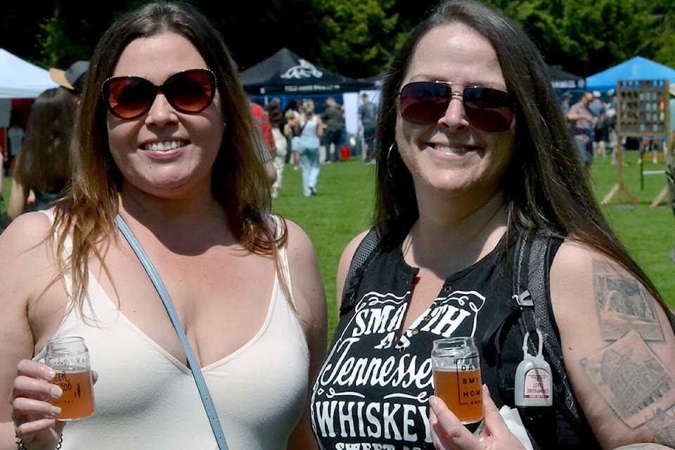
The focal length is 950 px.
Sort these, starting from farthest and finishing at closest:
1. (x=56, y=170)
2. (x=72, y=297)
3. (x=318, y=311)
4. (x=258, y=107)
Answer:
(x=258, y=107)
(x=56, y=170)
(x=318, y=311)
(x=72, y=297)

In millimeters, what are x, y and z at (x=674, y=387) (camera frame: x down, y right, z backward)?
(419, 871, -2445)

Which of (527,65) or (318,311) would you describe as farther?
(318,311)

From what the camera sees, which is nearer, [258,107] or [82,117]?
[82,117]

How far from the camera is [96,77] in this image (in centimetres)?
313

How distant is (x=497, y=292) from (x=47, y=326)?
1327 millimetres

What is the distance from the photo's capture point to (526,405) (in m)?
2.41

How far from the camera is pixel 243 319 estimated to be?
121 inches

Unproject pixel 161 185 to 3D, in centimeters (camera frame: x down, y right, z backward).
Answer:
(-13, -57, -306)

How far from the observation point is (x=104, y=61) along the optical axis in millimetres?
3127

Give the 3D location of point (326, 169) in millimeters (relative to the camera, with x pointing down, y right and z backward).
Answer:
(-1680, -332, -28797)

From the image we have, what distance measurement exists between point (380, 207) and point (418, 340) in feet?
2.79

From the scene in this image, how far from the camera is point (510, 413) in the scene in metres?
2.47

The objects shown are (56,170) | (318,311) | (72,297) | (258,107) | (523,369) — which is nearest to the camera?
(523,369)

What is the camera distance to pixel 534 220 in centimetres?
277

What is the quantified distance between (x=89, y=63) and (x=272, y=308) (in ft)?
3.42

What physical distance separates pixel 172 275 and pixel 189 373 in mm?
365

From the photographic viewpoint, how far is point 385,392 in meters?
2.69

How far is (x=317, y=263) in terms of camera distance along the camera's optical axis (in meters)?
3.57

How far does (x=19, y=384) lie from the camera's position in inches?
96.7

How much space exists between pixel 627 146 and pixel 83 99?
35.9 metres

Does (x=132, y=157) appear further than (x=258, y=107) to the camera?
No

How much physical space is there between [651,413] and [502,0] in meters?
45.1
